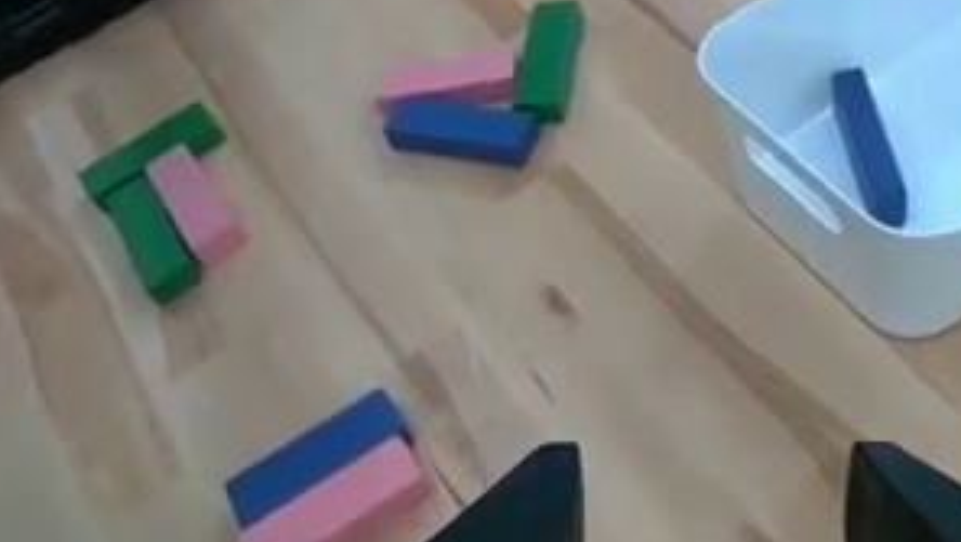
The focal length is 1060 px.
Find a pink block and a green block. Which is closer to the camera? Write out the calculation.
Pink block: at (378, 485), depth ≈ 41.7 cm
Green block: at (193, 131), depth ≈ 55.6 cm
Compare the depths: 41.7 < 55.6
Closer to the camera: pink block
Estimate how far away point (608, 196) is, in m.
0.50
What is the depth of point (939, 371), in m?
0.42
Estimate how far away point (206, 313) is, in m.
0.50
